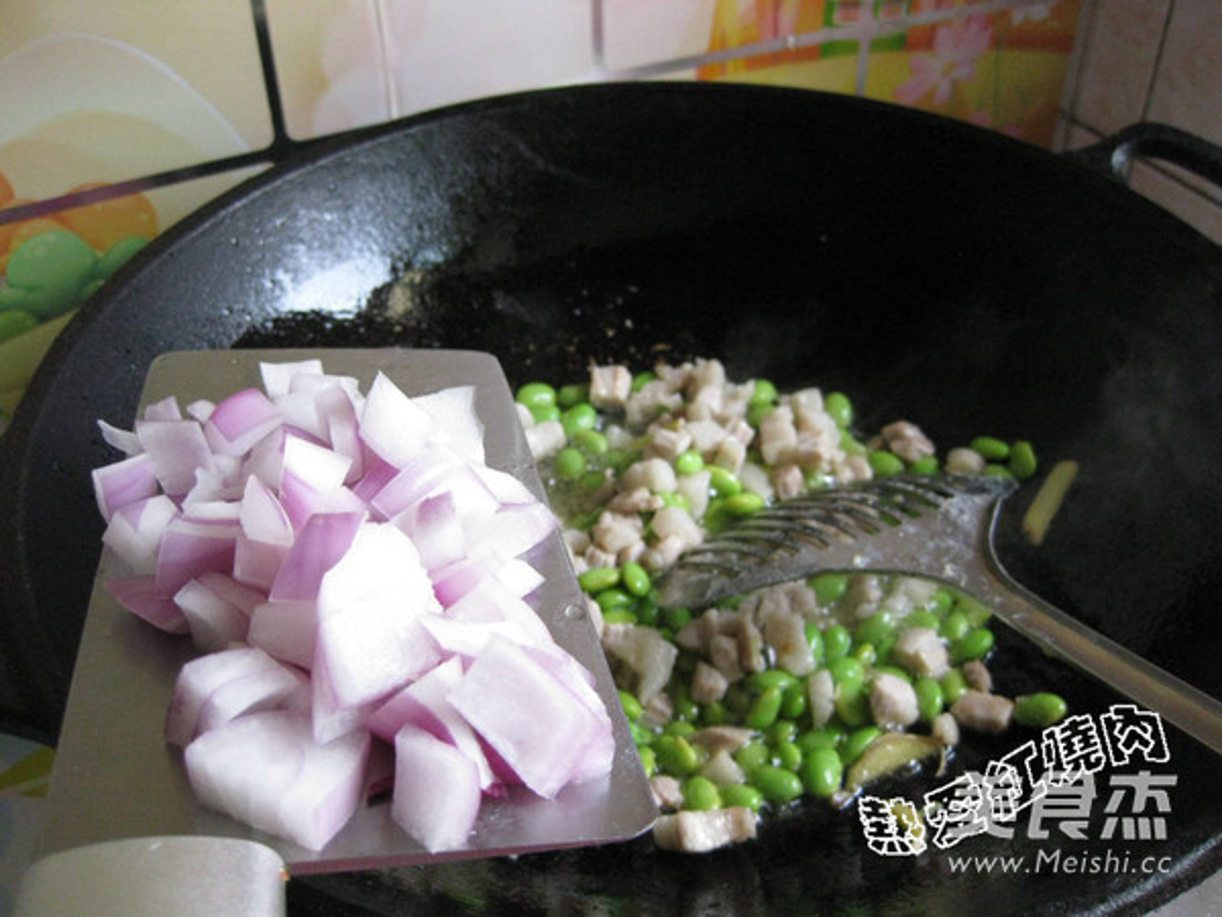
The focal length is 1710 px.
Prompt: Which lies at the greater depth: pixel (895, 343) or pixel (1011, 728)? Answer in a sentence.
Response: Between pixel (895, 343) and pixel (1011, 728), the one lying at greater depth is pixel (895, 343).

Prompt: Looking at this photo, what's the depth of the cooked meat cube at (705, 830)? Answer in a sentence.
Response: The estimated depth of the cooked meat cube at (705, 830) from the camera is 38.9 cm.

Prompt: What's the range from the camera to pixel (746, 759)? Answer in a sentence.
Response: From the look of it, pixel (746, 759) is 41.0 cm from the camera.

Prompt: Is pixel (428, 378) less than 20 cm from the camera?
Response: no

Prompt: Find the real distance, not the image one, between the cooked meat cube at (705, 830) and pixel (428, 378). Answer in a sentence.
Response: Measured point to point, the cooked meat cube at (705, 830) and pixel (428, 378) are 12.0 cm apart.

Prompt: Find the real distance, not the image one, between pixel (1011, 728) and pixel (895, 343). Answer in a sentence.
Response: The vector from pixel (1011, 728) to pixel (895, 343) has a length of 13.8 cm.

